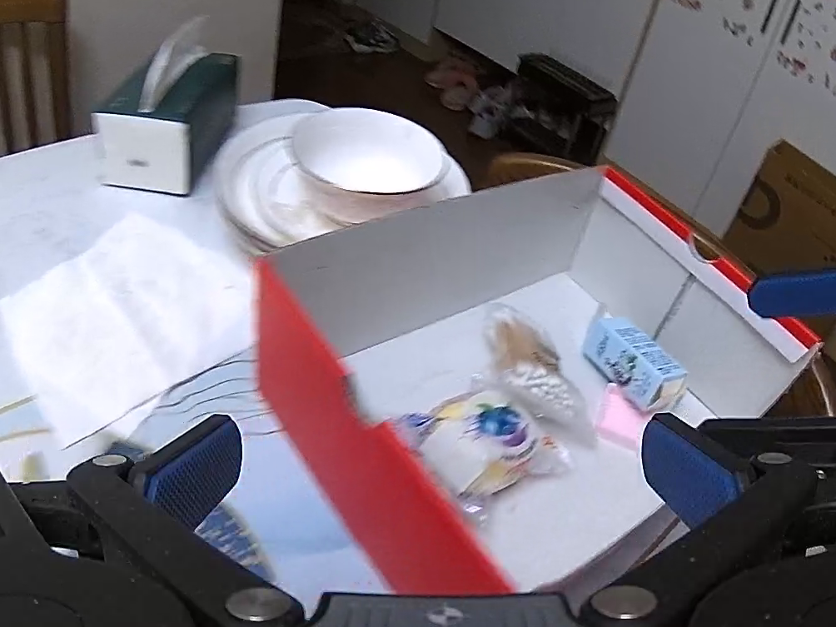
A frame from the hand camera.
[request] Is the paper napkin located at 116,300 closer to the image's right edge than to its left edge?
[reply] no
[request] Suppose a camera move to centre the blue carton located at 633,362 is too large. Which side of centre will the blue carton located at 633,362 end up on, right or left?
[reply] left
